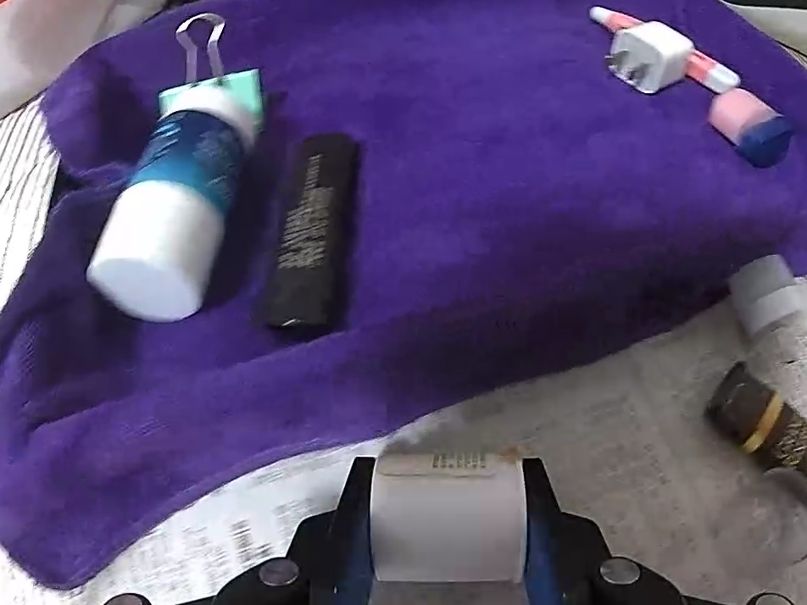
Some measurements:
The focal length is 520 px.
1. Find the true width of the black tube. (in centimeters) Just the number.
2.3
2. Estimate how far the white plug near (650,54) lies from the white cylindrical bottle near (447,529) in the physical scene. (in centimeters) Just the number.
21.1
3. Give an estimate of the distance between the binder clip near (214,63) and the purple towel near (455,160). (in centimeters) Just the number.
10.6
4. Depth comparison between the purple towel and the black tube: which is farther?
purple towel
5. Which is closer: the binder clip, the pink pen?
binder clip
